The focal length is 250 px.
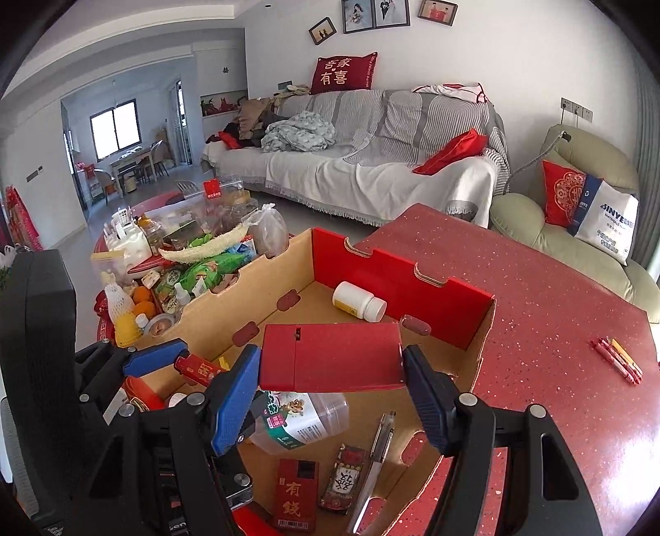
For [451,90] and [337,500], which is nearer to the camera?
[337,500]

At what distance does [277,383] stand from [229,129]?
9.267ft

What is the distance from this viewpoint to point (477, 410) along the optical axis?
60mm

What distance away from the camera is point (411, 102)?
1444 mm

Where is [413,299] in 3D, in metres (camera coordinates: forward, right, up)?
(0.283, 0.097, -0.036)

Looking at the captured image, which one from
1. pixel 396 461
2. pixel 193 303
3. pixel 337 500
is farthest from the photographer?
pixel 193 303

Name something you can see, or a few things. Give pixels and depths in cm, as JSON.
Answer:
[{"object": "red speckled table", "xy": [549, 314], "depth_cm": 30.0}, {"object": "pen", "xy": [377, 446], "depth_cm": 18.1}, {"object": "flat red box", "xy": [334, 357], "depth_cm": 11.1}]

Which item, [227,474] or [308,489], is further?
[308,489]

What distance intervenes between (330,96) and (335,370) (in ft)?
7.651

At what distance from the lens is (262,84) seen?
255.3 cm

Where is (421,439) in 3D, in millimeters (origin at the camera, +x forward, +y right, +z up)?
(191, 88, -162)

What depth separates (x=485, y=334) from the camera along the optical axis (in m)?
0.194

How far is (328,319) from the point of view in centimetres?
32.0

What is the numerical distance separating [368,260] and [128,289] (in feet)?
2.303

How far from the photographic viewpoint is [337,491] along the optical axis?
0.146 metres

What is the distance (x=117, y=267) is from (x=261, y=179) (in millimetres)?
1426

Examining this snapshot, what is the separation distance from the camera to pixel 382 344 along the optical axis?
0.115m

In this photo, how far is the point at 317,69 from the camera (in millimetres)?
1863
